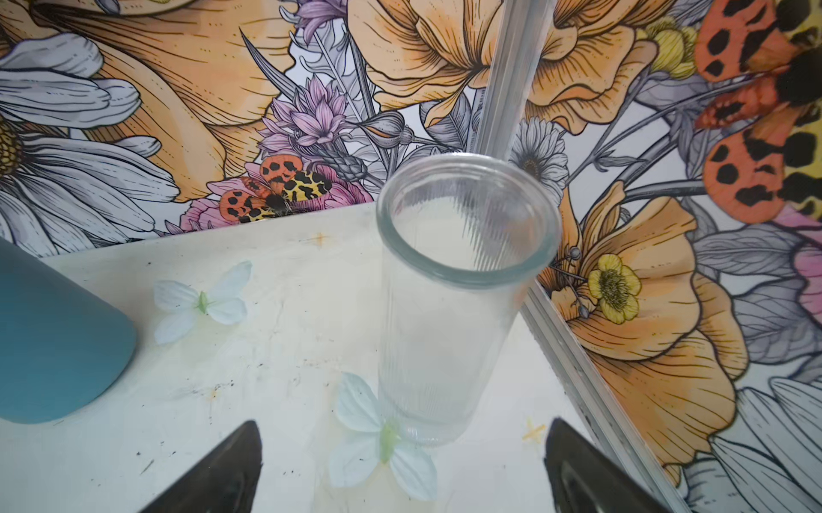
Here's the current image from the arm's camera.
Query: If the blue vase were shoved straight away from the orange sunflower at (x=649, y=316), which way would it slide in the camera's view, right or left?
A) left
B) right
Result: A) left
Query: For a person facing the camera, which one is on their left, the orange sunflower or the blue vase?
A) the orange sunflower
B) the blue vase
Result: A) the orange sunflower
